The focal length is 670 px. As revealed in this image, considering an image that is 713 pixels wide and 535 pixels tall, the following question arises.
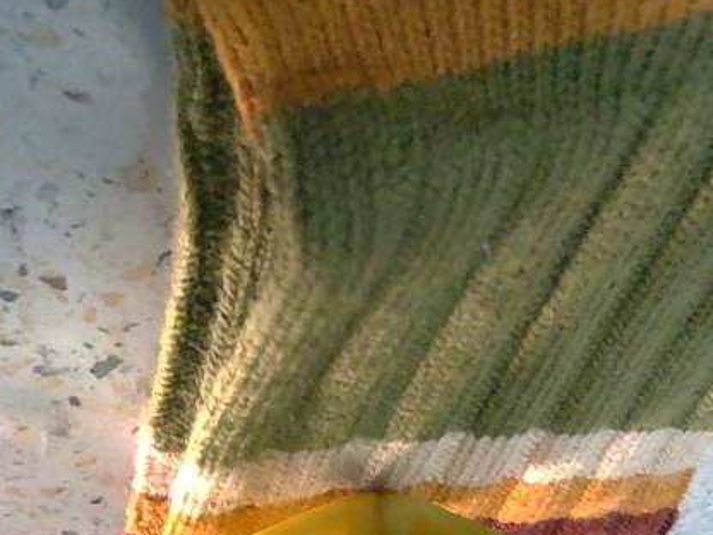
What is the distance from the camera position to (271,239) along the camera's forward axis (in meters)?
0.068

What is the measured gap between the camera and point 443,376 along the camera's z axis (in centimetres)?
8.3

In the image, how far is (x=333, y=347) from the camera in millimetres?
76

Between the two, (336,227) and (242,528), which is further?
(242,528)

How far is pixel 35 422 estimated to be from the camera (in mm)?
81

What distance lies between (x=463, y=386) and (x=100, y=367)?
4.4 centimetres

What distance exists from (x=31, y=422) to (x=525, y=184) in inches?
2.55

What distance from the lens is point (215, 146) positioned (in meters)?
0.064

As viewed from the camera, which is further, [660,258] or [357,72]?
[660,258]

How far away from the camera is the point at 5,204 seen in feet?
0.212

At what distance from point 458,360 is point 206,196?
0.120ft

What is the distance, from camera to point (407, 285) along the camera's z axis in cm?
7.4

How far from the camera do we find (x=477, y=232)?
73mm

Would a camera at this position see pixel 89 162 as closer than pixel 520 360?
Yes

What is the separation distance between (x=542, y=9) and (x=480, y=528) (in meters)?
0.057

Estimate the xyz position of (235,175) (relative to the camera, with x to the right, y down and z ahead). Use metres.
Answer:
(-0.012, -0.009, 0.065)

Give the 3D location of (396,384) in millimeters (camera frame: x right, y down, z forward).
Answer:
(5, 14, 82)

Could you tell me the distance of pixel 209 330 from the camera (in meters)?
0.075

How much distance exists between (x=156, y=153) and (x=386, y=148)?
0.022 m

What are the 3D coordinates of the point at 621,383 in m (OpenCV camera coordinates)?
(0.037, 0.016, 0.091)

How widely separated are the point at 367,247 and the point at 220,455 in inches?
1.27
